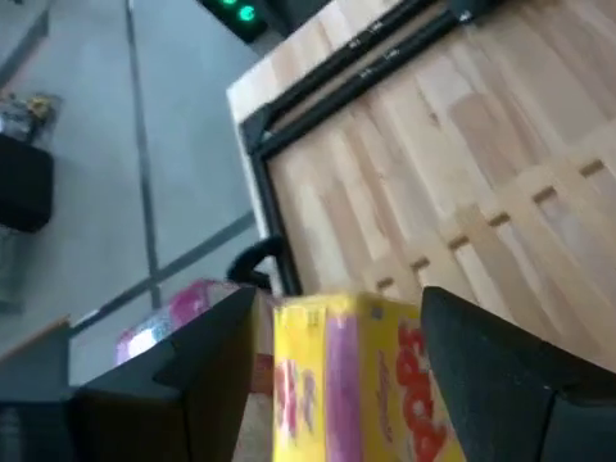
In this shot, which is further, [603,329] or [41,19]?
[41,19]

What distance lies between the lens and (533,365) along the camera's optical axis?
2.59 inches

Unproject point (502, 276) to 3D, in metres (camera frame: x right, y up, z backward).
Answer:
(0.107, -0.025, -0.227)

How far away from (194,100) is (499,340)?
252.4 centimetres

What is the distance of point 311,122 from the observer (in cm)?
56.2

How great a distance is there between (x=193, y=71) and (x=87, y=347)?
5.674 feet

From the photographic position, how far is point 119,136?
2.796 m

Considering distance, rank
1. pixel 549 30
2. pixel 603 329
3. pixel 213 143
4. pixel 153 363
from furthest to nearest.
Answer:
pixel 213 143 → pixel 549 30 → pixel 603 329 → pixel 153 363

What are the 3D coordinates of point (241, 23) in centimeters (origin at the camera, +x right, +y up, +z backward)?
(-32.2, 100.7, -201.9)

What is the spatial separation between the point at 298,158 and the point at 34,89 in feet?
14.266

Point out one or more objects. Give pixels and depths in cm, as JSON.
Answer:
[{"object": "box", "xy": [343, 377], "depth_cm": 13.4}]

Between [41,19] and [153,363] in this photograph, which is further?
[41,19]

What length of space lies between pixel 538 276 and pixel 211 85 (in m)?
2.358

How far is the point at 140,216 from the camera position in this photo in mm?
2409

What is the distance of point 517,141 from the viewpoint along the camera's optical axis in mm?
408

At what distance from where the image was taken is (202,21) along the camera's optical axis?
2550 millimetres

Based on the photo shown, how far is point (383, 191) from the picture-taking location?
1.582 ft

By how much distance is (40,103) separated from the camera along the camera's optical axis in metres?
3.593
